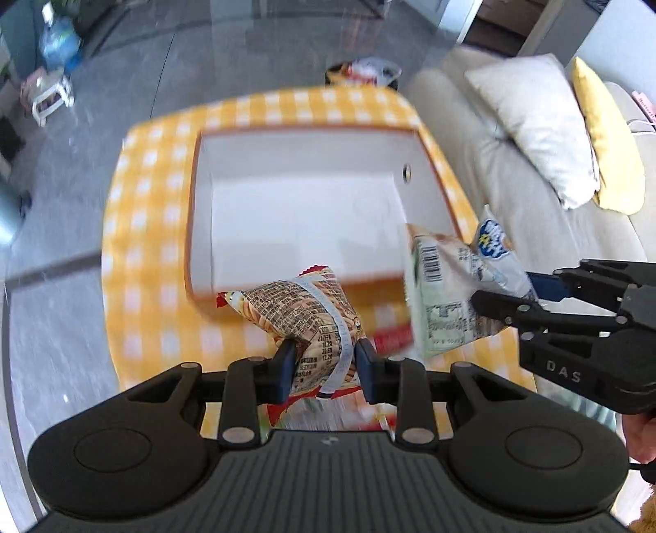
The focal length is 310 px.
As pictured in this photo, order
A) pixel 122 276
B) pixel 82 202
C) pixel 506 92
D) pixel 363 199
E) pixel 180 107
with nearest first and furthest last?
pixel 122 276 → pixel 363 199 → pixel 506 92 → pixel 82 202 → pixel 180 107

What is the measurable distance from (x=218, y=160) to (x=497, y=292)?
370 millimetres

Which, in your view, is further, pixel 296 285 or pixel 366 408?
pixel 366 408

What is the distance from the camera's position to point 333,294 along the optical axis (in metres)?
0.162

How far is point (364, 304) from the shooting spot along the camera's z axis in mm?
379

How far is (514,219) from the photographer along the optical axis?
559 millimetres

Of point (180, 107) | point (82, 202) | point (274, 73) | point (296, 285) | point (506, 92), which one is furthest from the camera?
point (274, 73)

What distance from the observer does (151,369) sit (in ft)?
1.066

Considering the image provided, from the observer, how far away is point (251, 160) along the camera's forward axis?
39.7 cm

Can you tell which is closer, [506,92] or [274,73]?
[506,92]

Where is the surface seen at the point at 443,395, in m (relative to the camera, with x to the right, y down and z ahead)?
(0.038, 0.040, 0.091)

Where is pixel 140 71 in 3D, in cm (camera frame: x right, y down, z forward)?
(-98.9, -105.9, 110.2)

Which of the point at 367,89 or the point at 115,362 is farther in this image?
the point at 367,89

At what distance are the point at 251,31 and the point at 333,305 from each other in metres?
1.907

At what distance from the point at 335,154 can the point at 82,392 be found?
895 millimetres

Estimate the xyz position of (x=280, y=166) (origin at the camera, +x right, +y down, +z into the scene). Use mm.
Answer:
(-71, -156, 421)

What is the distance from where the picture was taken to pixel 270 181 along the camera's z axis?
444 millimetres

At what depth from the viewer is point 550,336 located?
0.441 feet

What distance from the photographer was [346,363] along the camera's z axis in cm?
14.6

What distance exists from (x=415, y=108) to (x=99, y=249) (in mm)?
1048

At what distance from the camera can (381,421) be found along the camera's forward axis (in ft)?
1.110

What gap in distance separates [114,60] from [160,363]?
1939mm

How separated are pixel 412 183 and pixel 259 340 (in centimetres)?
30.3
